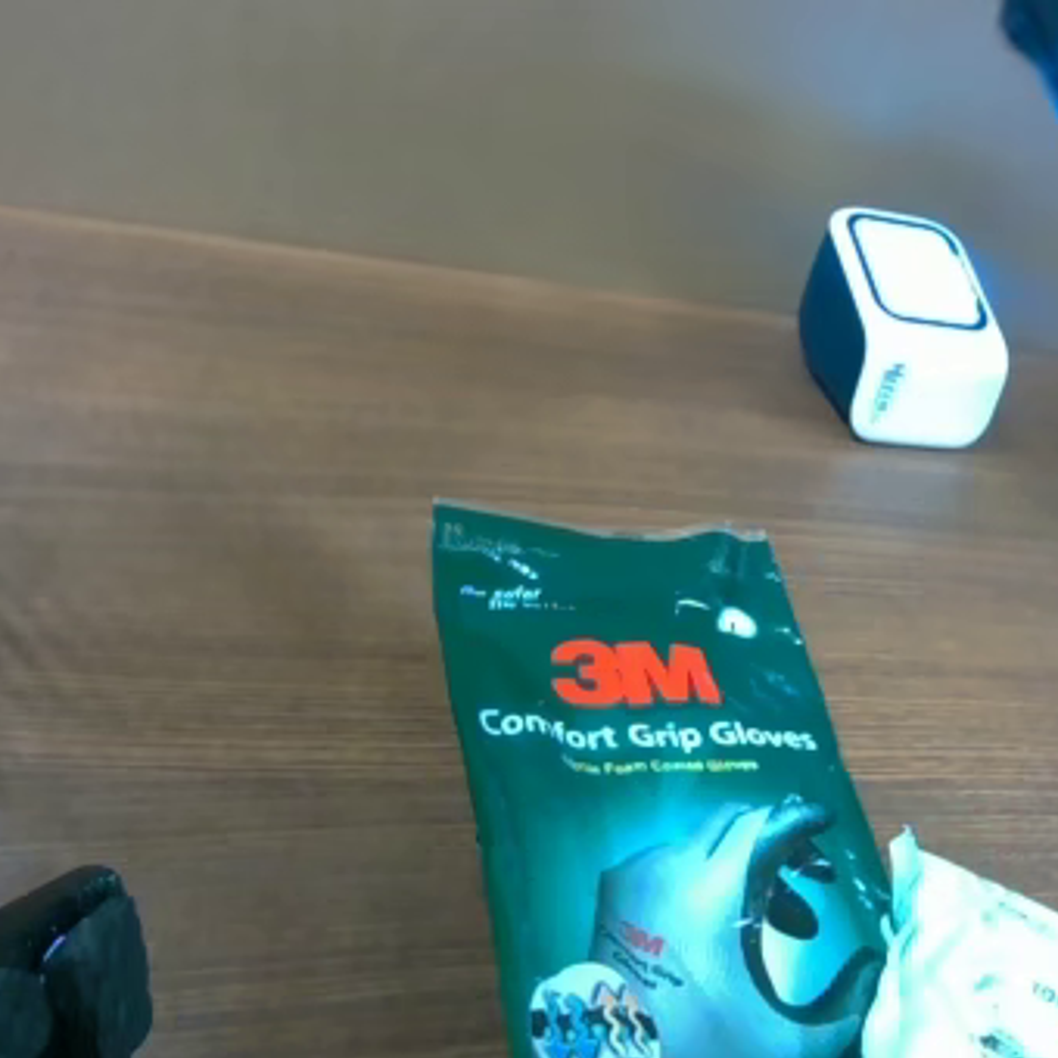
**Along the viewing direction, how far away is the small white scanner box?
1. 525 millimetres
2. 816 millimetres**
1

**width of the small white scanner box?
1. 11 millimetres
2. 23 millimetres
3. 50 millimetres
4. 109 millimetres**
4

